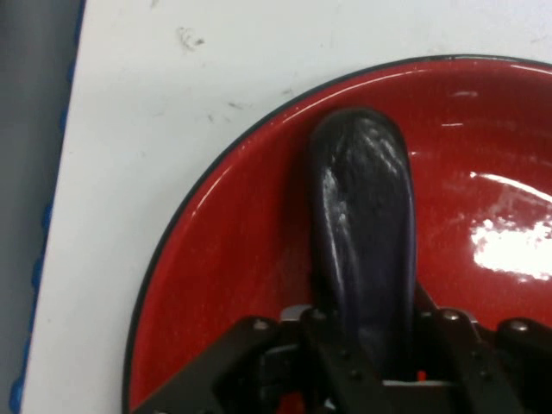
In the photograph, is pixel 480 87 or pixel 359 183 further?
pixel 480 87

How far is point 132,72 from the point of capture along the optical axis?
26.1cm

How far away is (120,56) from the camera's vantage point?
26.4 centimetres

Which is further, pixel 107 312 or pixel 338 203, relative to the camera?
pixel 107 312

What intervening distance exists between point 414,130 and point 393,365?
0.361 feet

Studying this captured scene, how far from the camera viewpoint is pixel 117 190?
0.798ft

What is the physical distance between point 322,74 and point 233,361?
16.8 cm

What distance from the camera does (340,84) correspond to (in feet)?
0.712

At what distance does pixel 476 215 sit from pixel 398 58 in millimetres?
84

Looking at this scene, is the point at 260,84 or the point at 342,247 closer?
the point at 342,247

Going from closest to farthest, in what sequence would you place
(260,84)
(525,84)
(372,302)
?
(372,302) → (525,84) → (260,84)

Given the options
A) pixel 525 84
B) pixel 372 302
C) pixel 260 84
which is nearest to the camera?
pixel 372 302

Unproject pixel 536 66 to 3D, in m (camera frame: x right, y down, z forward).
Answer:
(0.101, -0.054, 0.204)

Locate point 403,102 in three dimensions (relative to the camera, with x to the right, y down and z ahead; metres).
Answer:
(0.053, -0.044, 0.219)

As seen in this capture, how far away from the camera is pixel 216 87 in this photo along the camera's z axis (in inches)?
10.00

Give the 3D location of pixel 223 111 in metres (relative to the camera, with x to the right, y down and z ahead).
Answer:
(-0.025, -0.045, 0.250)

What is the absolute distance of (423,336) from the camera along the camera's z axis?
5.65 inches

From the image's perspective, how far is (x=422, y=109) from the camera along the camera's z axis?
0.221 m

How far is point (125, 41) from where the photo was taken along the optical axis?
0.875 ft

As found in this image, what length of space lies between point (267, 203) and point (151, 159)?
0.062 metres

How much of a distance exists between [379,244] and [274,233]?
3.02 inches

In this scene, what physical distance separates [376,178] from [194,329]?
104mm

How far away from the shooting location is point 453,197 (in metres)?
0.224
